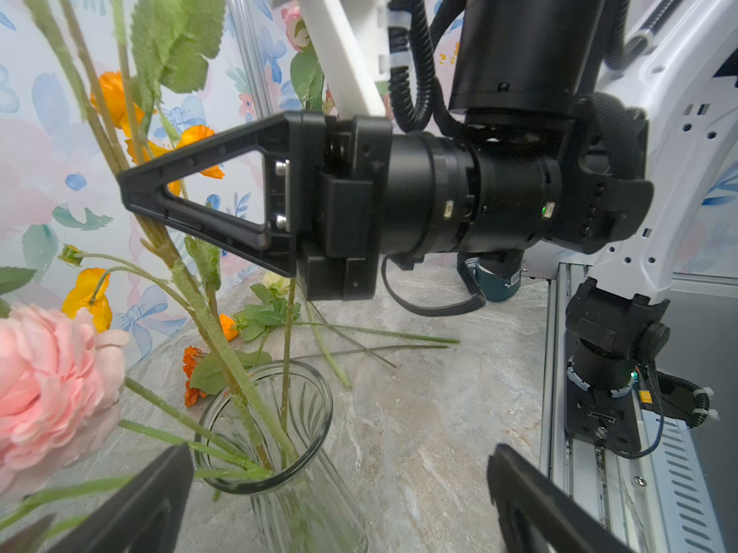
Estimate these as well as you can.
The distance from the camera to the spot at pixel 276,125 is 11 centimeters.
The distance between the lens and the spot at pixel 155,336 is 64 centimeters.
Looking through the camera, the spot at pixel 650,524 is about 33 centimeters away.
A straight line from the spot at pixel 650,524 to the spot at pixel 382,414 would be 29 centimeters long.
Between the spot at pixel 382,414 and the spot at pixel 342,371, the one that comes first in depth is the spot at pixel 382,414.
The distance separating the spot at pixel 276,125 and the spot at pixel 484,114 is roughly 10 centimeters.
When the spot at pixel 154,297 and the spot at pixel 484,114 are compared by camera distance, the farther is the spot at pixel 154,297.
